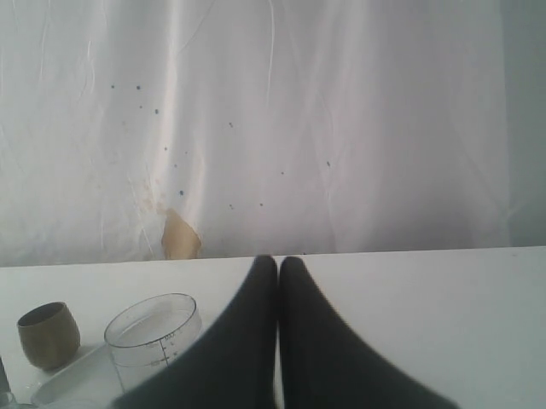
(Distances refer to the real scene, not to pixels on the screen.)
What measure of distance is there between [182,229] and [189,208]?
59 mm

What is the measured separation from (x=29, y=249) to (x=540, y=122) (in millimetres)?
1183

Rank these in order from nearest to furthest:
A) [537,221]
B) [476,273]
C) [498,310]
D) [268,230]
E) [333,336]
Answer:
[333,336] → [498,310] → [476,273] → [537,221] → [268,230]

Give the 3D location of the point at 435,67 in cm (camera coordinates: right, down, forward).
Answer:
(28.4, -20.6, 73.6)

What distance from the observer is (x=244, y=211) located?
91.2cm

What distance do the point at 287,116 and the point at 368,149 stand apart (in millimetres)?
171

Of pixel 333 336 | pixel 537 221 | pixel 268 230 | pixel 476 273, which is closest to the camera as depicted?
pixel 333 336

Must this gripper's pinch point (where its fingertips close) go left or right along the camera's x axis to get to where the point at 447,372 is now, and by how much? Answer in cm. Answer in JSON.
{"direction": "right", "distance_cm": 18.8}

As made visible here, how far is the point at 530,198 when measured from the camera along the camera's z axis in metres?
0.757

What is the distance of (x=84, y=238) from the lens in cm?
105.0

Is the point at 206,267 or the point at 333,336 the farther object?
the point at 206,267

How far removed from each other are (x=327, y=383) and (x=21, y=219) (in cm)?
120.4

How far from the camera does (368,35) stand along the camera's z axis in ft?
2.456

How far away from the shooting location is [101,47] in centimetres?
88.5

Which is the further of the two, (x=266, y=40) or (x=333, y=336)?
(x=266, y=40)

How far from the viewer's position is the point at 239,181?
0.893 meters

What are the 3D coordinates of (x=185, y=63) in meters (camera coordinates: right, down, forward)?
(-0.174, -0.246, 0.846)

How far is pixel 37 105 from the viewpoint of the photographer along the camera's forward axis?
96.6 centimetres

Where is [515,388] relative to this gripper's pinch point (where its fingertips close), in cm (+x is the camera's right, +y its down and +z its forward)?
(24.0, 16.7, 30.0)

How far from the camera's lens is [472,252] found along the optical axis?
28.37 inches

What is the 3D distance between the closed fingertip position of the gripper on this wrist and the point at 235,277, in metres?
0.681

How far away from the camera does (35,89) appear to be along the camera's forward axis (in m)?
0.954

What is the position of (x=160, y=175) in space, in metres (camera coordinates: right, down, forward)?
(-0.249, -0.023, 0.940)

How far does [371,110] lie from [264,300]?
736mm

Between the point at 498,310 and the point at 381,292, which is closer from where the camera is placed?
the point at 498,310

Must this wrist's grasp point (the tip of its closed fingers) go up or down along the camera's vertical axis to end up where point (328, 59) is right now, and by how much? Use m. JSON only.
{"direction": "up", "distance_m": 0.268}

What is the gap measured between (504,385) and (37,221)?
1.048m
